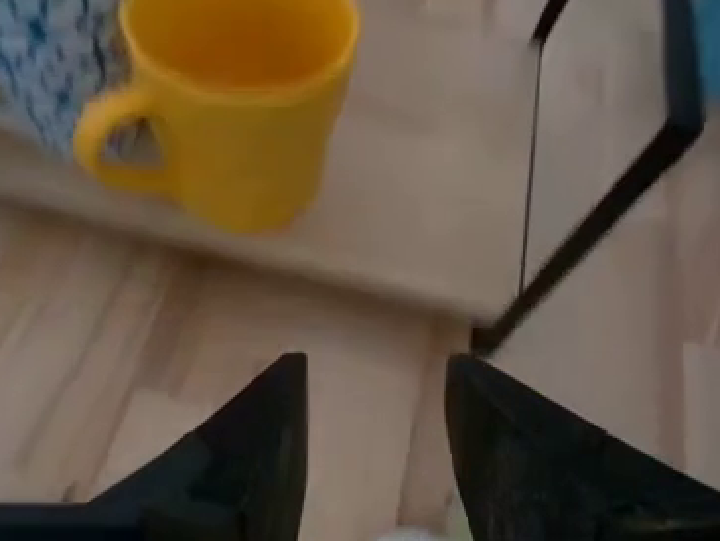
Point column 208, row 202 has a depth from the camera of 278 mm.
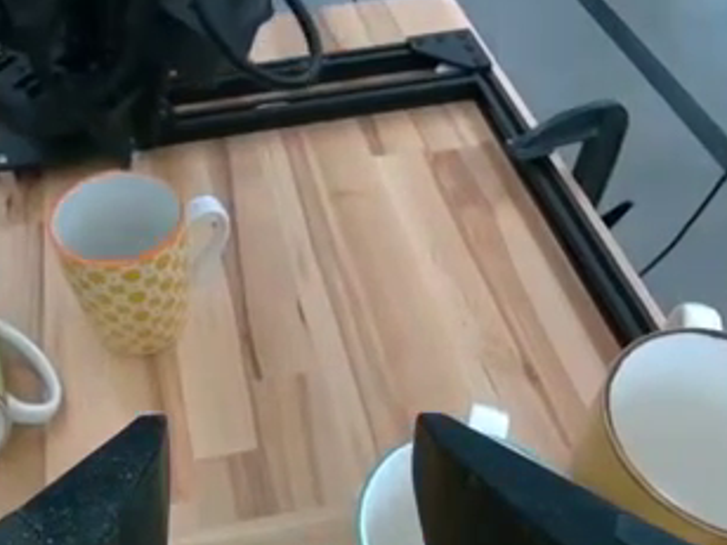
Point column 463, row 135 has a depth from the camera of 697 mm.
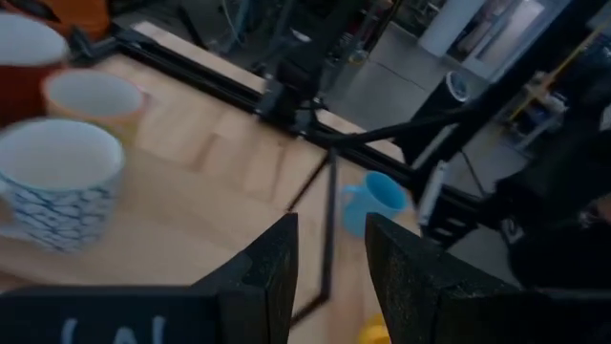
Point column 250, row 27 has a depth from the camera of 3022 mm.
